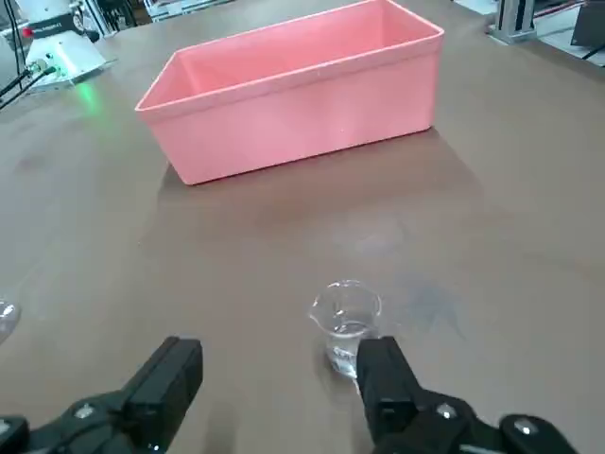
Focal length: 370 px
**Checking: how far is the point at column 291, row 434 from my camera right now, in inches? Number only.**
8.0

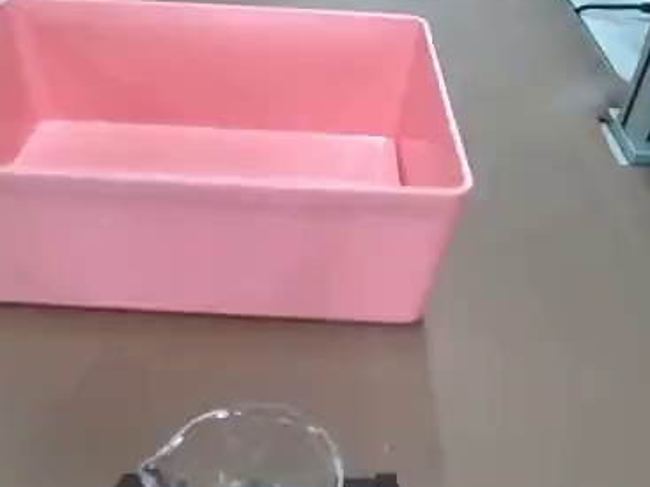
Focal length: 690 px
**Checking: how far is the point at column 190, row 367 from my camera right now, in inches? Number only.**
14.9

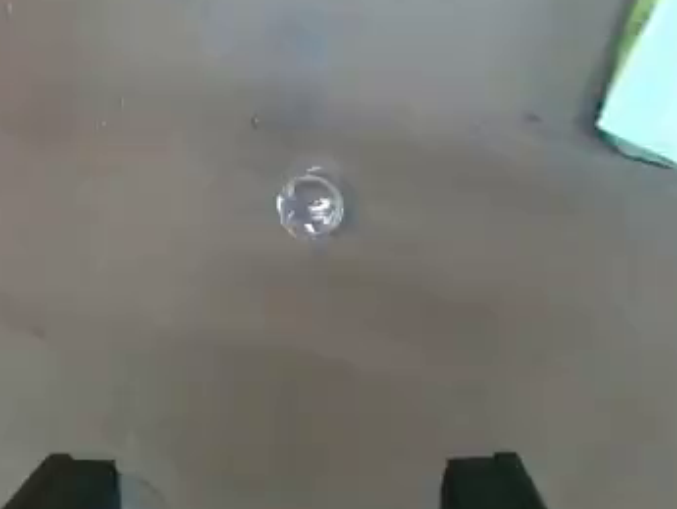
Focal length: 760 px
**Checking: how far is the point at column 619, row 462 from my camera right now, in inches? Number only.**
21.1

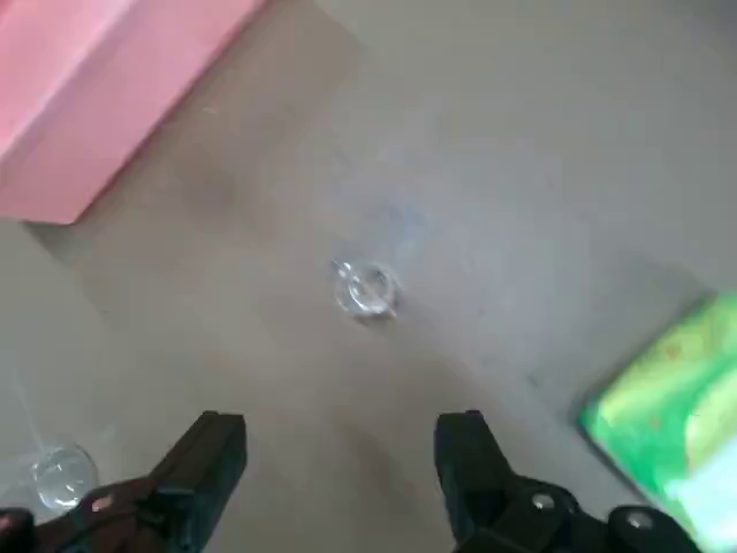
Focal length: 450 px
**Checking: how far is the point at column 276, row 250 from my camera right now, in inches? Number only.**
14.8

